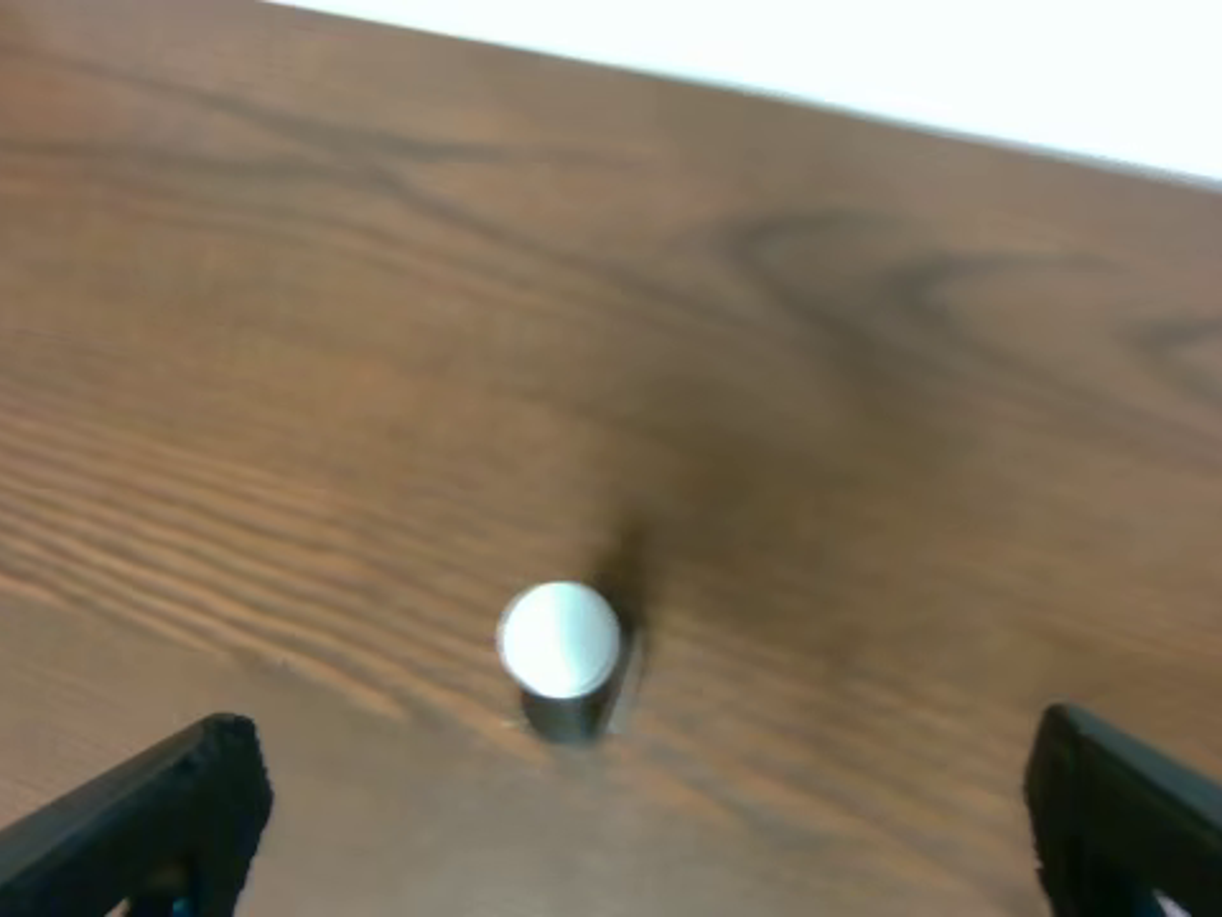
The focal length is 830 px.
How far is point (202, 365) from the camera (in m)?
0.390
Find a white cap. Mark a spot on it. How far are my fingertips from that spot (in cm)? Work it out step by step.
Where the fingertips would meet: at (619, 752), depth ≈ 9.5 cm
White cap: at (561, 627), depth ≈ 22.4 cm
Ahead = object depth − fingertip depth = 22.4 − 9.5 = 12.9 cm
Right of the fingertips ≈ -1.7 cm
Down from the fingertips ≈ 1.2 cm
Total distance = √(ahead² + right² + down²) = √(12.9² + (-1.7)² + 1.2²) = 13.1 cm
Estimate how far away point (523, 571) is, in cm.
34.5
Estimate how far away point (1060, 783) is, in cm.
8.9
